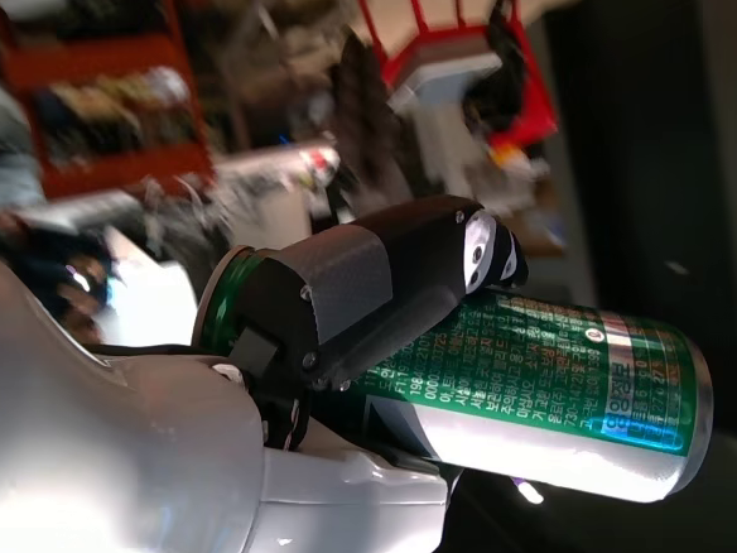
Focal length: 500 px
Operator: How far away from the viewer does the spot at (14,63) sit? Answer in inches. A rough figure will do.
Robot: About 51 in
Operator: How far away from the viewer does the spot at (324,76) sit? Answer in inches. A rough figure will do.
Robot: About 82 in
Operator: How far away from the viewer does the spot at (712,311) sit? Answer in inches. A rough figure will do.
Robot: About 95 in
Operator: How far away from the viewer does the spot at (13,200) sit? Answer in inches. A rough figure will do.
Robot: About 59 in
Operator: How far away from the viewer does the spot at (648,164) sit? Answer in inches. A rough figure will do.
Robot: About 101 in
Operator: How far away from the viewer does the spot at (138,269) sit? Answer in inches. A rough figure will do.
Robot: About 65 in
